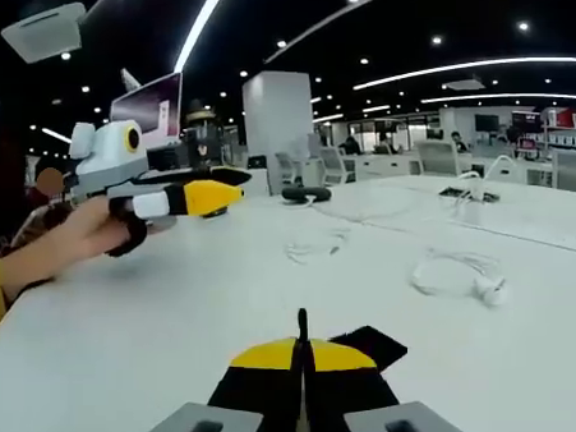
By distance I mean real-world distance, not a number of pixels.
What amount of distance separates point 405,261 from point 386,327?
0.377ft

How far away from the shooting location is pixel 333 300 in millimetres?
190

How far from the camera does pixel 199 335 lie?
15.7cm

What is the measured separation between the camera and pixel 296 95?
15.530 feet

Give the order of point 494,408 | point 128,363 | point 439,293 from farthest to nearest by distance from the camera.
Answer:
point 439,293 → point 128,363 → point 494,408

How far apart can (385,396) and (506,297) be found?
6.39 inches

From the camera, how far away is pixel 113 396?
0.094 m

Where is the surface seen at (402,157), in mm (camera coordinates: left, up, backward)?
(-1177, 609, -2562)

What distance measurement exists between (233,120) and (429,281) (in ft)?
19.058

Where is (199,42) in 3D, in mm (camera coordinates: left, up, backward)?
(1392, 2667, -3382)

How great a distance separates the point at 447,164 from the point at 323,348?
2386mm

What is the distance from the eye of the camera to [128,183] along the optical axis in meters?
0.239

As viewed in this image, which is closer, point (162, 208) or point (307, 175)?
point (162, 208)

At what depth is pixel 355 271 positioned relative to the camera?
23.7 cm

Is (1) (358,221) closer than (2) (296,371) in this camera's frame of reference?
No

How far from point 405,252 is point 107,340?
0.288 m

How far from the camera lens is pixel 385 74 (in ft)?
15.456

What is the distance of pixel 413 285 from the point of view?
7.74 inches

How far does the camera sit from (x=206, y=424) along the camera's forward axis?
0.052 m

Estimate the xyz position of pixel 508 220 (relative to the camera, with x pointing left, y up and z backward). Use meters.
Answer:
(-0.352, -0.004, -0.325)

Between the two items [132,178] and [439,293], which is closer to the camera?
[439,293]

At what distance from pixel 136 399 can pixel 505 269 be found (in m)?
0.306

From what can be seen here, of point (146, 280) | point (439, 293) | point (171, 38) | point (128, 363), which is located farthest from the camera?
point (171, 38)
